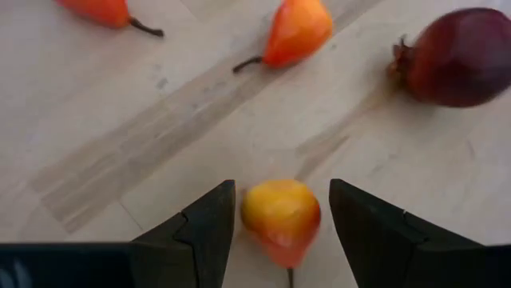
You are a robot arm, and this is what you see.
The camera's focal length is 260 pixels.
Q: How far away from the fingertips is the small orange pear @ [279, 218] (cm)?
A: 1.7
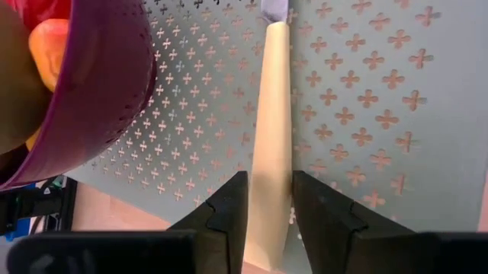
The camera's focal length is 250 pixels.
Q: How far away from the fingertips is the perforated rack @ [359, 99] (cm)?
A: 5.1
